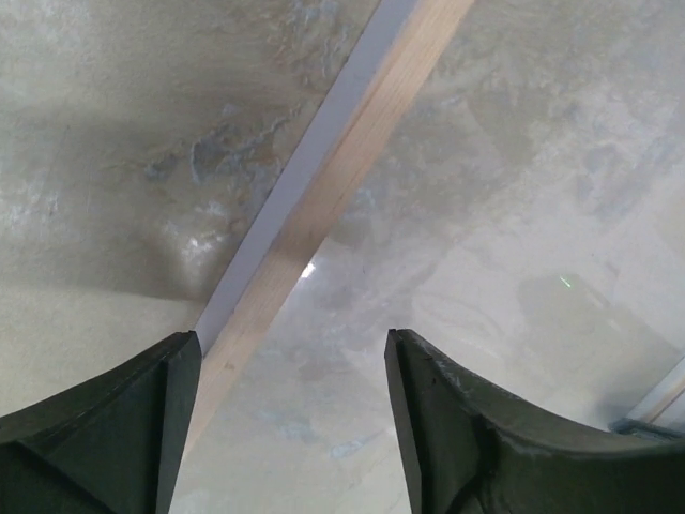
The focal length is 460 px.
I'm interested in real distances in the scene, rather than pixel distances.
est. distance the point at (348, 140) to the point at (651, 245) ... 0.189 m
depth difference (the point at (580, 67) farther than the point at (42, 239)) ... 0.039 m
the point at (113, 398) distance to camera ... 0.085 m
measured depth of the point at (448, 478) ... 0.091 m
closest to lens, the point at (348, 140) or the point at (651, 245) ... The point at (348, 140)
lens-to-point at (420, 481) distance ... 0.115 m
